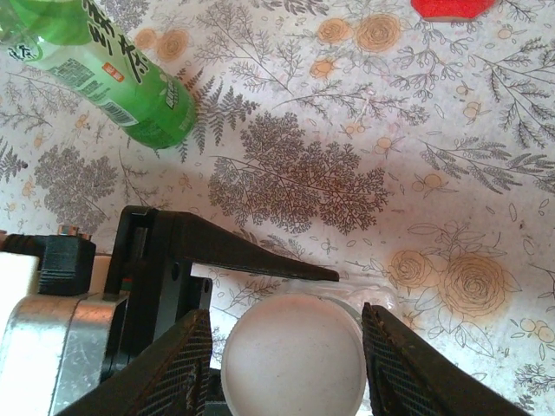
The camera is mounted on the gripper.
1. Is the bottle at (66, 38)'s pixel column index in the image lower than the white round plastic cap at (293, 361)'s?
Yes.
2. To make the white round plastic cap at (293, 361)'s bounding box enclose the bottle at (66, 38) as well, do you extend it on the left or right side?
Left.
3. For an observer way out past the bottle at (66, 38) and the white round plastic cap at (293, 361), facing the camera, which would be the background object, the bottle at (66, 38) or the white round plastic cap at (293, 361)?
The white round plastic cap.
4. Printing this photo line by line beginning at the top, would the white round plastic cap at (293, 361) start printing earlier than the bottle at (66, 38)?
No.
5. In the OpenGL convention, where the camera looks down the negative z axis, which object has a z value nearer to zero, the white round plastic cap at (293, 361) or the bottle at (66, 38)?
The white round plastic cap.
